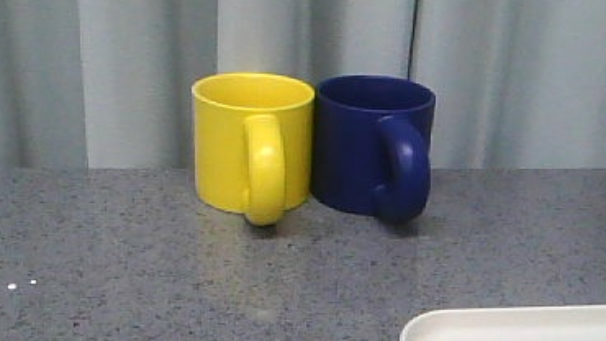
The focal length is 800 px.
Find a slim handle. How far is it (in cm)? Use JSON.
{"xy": [400, 199], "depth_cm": 55.0}
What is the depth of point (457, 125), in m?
0.67
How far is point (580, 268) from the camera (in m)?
0.53
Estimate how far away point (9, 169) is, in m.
0.64
